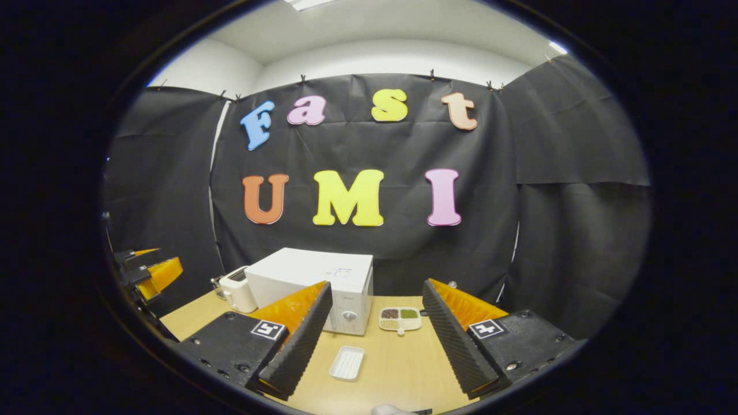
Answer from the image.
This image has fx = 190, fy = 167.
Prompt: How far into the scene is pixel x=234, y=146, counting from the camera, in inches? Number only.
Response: 33.8

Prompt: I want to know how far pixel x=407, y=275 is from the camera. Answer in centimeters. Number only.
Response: 85.0

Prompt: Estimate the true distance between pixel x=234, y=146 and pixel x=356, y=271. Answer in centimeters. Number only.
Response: 110.0

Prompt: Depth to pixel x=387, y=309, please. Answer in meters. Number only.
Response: 0.639

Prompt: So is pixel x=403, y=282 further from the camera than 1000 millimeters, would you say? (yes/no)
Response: no

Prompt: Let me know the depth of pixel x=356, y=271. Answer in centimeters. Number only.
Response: 58.6

